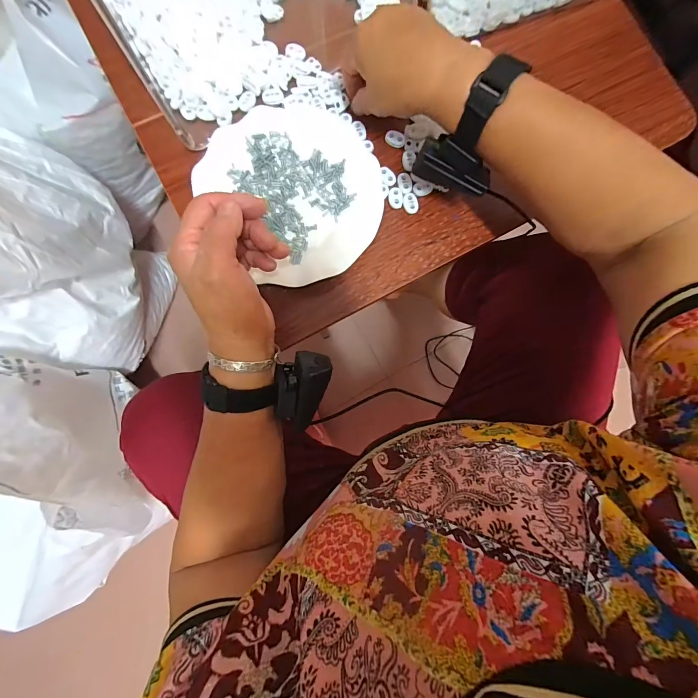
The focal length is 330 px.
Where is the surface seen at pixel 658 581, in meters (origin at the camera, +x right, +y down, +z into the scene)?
(0.127, 0.095, 0.137)

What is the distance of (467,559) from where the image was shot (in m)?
0.196

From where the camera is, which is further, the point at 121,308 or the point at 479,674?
the point at 121,308

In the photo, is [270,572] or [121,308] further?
[121,308]

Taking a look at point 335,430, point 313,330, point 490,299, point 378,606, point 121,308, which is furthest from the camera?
point 335,430

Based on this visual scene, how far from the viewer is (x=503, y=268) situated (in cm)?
39.7

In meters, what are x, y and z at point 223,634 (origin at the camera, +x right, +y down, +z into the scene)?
(-0.077, 0.174, 0.205)

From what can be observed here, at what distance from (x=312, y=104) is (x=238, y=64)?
0.272 feet

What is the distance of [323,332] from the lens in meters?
0.874

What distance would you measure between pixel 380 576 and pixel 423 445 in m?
0.139

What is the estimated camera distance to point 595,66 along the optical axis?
386 mm

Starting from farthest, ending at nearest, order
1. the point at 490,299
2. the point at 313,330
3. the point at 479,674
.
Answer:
the point at 490,299, the point at 313,330, the point at 479,674

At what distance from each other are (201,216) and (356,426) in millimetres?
696

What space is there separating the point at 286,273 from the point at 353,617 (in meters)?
0.272

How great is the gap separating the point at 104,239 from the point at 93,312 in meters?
0.126

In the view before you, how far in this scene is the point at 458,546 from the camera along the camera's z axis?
202mm

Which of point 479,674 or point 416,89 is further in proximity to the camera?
point 416,89

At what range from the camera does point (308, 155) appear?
35.4 cm

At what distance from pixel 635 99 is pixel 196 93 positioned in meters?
0.487

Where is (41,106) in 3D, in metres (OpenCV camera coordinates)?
(-0.494, -0.390, 0.535)

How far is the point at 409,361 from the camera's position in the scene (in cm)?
89.3

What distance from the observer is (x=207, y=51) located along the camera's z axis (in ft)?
1.112

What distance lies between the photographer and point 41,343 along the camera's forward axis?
1.827 ft
